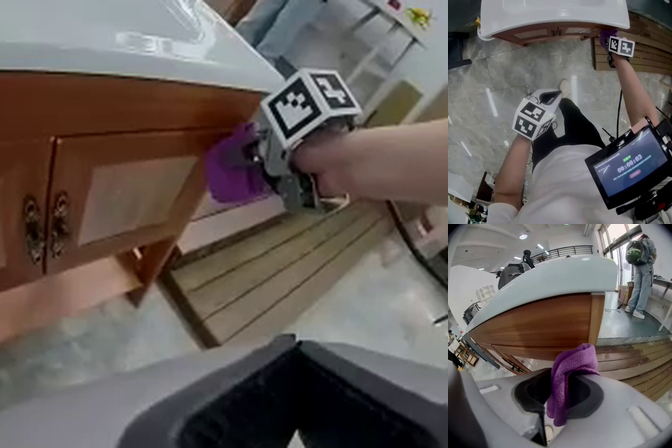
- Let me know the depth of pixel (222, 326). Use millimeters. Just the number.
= 954
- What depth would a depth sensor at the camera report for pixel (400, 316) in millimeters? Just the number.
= 1497
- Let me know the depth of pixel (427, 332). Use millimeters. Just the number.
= 1496
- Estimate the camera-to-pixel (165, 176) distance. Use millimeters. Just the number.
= 493
